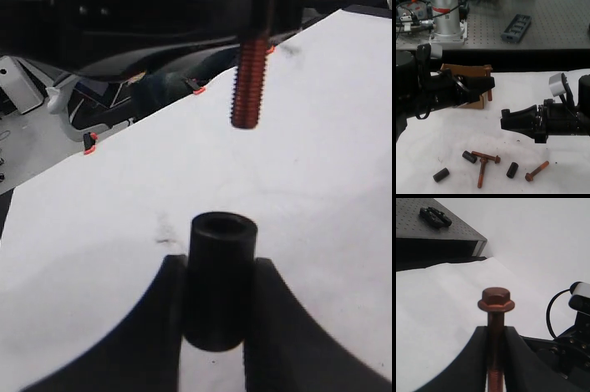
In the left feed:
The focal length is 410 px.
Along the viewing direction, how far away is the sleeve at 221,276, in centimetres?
It's 10.3 centimetres away.
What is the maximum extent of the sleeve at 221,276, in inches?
Roughly 1.4 inches.
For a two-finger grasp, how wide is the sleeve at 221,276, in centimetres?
Something like 1.7 centimetres.
